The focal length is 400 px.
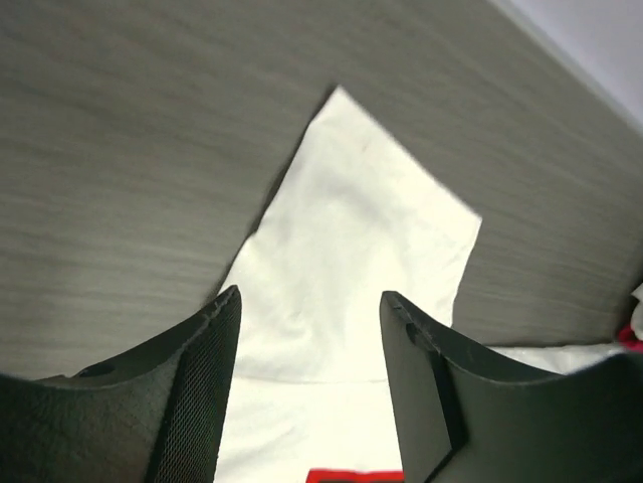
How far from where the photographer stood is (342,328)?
30.6 cm

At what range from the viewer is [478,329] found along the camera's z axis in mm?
390

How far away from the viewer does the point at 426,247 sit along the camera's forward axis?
1.060ft

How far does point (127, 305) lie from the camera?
0.225 metres

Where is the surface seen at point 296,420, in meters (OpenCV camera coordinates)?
(-0.020, 0.140, 0.312)

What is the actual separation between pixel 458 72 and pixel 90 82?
23.9 cm

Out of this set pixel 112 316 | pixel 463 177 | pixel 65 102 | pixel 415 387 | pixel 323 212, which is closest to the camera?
pixel 415 387

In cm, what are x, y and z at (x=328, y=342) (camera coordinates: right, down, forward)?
(0.4, 7.6, 30.3)

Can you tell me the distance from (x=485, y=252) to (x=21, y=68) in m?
0.351

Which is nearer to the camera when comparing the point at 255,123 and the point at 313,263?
the point at 255,123

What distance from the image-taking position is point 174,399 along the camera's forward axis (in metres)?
0.076

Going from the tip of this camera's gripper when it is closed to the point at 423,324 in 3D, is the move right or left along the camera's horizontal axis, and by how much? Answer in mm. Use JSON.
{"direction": "right", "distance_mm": 29}

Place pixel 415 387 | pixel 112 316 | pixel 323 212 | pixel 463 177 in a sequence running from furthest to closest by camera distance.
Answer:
pixel 463 177 → pixel 323 212 → pixel 112 316 → pixel 415 387

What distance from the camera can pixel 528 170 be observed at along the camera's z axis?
0.358 meters

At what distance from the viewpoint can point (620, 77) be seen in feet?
1.110

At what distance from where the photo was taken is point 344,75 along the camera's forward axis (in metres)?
0.247

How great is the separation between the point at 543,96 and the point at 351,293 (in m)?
0.241

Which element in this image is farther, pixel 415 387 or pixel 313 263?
pixel 313 263

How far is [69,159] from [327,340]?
20.5 centimetres

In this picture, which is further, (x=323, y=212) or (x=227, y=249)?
(x=323, y=212)

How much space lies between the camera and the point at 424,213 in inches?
12.31

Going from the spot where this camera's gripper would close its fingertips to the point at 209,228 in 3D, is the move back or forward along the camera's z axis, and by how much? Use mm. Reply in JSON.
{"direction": "forward", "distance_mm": 86}

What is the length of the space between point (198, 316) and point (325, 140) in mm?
174

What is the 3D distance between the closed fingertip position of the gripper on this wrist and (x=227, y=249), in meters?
0.111

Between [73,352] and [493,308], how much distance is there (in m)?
0.355

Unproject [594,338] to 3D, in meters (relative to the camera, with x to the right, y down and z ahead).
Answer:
(0.362, 0.126, 0.519)

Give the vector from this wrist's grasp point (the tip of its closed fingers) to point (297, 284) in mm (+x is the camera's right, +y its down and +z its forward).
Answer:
(-14, 10, 126)
